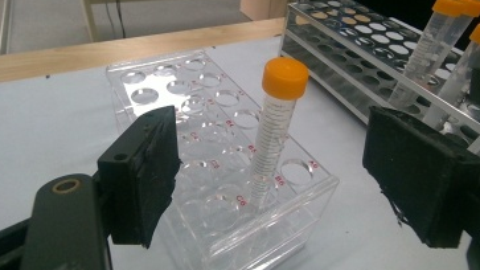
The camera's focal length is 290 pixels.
From the image, the width of the orange cap located at (286, 72) is estimated at 20 mm.
Along the camera's viewing axis, the orange cap located at (286, 72) is 131 mm out.
